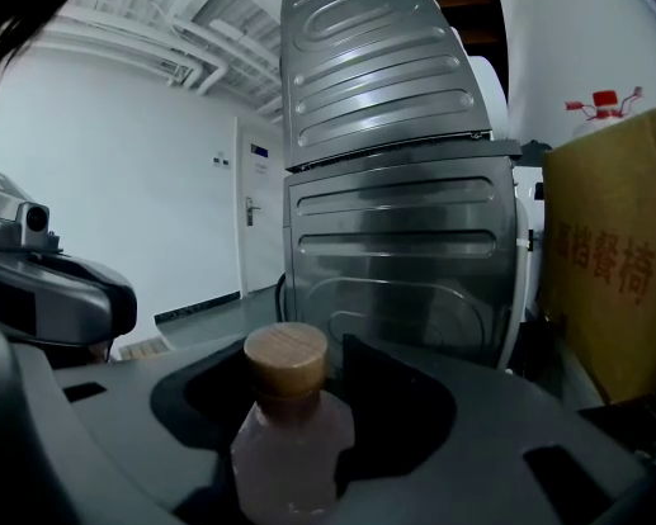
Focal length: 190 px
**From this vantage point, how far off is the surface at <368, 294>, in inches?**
15.8 inches

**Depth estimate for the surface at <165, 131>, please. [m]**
1.067 meters

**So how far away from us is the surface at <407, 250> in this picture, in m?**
0.353 meters

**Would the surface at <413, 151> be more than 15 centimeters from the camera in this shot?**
Yep

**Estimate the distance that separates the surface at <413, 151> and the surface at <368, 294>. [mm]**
297 millimeters

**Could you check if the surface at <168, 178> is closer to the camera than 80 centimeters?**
Nope

